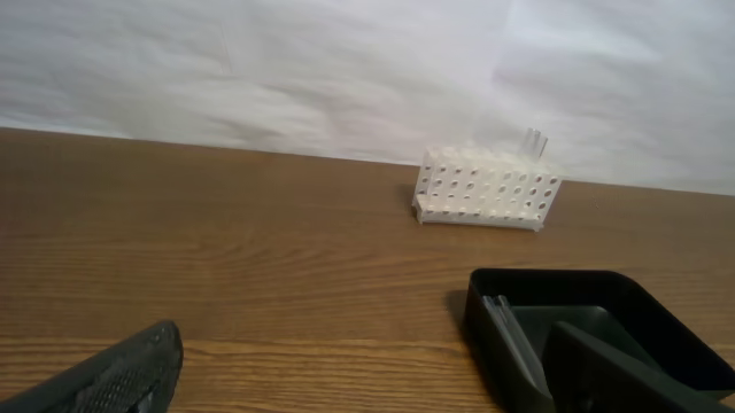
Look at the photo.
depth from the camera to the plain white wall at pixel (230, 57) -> Somewhere near 55.3 centimetres.
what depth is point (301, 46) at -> Approximately 55.4 centimetres.
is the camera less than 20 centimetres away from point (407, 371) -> no
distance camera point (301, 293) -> Estimated at 35.8 centimetres.
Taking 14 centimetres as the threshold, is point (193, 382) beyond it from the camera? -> yes
